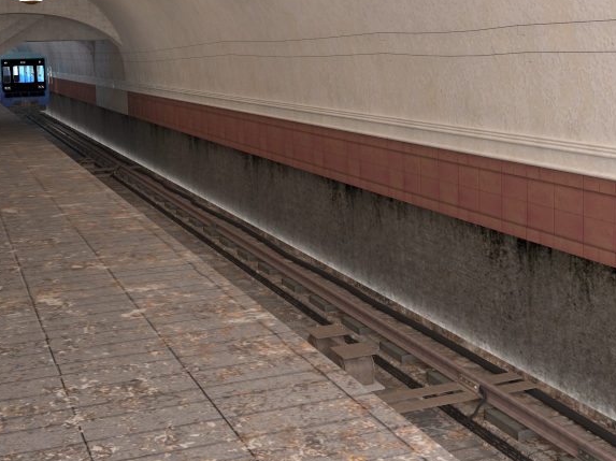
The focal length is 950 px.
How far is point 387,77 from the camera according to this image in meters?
10.6

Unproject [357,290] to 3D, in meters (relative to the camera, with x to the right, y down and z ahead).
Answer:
(0.61, 0.73, 11.77)

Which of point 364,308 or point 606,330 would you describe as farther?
point 364,308

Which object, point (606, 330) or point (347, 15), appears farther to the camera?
point (347, 15)

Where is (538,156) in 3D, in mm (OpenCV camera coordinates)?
(1961, -632, 8077)

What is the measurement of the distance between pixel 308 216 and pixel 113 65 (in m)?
15.7

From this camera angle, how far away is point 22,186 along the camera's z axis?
48.8 feet

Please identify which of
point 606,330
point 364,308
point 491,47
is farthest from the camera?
point 364,308

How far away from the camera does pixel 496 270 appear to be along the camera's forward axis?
9137 mm

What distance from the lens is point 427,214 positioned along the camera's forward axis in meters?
10.3

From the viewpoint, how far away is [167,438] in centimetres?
516

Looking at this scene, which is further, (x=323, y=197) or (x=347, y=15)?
(x=323, y=197)

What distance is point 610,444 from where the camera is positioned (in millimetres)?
7357

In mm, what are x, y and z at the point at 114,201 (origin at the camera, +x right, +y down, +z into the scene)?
(-2657, -403, 13134)

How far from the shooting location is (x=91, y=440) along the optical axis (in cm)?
517

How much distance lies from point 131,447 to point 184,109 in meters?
15.4

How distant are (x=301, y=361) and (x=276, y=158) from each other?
28.0 ft

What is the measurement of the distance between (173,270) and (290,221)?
18.7 feet

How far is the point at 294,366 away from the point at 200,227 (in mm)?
10579

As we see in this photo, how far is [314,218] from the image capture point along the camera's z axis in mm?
13608

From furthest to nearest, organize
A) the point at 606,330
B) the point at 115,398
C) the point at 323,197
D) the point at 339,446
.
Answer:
the point at 323,197 → the point at 606,330 → the point at 115,398 → the point at 339,446

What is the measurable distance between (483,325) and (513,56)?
2.79 m

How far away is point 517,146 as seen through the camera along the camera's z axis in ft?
27.4
